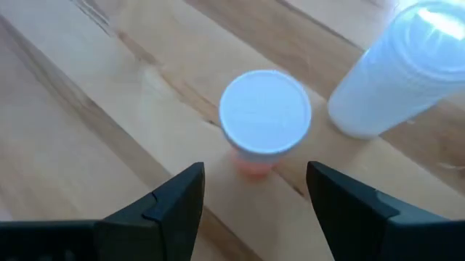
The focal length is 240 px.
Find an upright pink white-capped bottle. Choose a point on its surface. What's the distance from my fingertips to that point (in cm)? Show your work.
Where the fingertips would meet: pixel (259, 170), depth ≈ 10.9 cm
Upright pink white-capped bottle: pixel (265, 116), depth ≈ 6.7 cm
Forward = object depth − fingertip depth = 6.7 − 10.9 = -4.2 cm
Right of the fingertips ≈ -0.2 cm
Down from the fingertips ≈ -2.2 cm
Total distance = √(forward² + right² + down²) = √((-4.2)² + (-0.2)² + (-2.2)²) = 4.7 cm
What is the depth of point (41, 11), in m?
0.159
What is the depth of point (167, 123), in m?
0.134
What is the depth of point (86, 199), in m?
0.121
